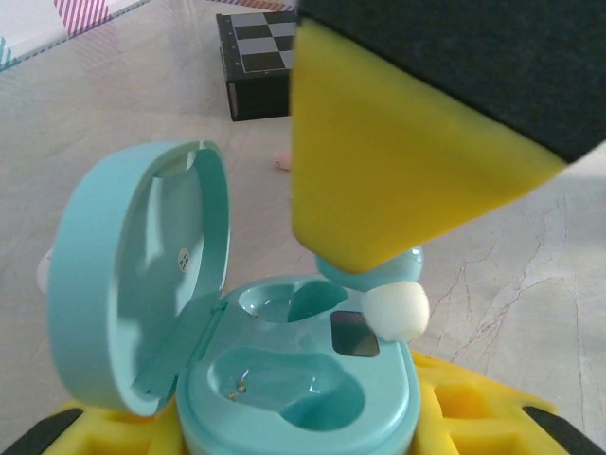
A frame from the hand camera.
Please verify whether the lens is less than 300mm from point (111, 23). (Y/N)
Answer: N
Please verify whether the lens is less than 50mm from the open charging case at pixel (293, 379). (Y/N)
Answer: N
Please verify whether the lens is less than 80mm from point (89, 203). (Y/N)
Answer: Y
